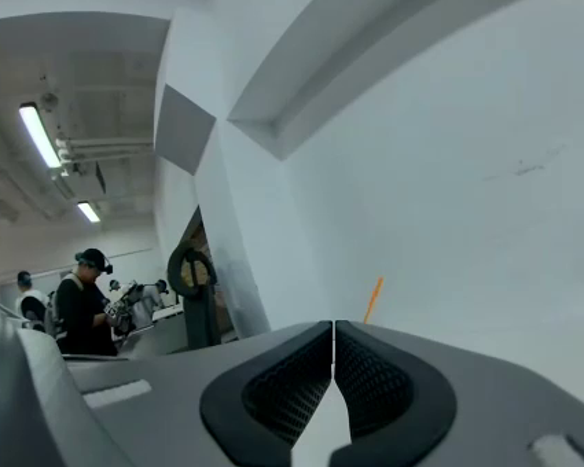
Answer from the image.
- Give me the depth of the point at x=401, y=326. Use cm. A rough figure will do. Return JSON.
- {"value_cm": 43}
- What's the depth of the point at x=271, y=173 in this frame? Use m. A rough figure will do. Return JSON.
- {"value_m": 0.64}
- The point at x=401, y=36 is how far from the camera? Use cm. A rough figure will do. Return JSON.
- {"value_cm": 28}
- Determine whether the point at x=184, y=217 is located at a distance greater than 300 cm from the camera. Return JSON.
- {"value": false}
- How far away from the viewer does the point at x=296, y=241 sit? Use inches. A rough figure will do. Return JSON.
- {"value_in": 25}
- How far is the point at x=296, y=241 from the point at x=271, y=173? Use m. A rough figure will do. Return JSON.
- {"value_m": 0.22}
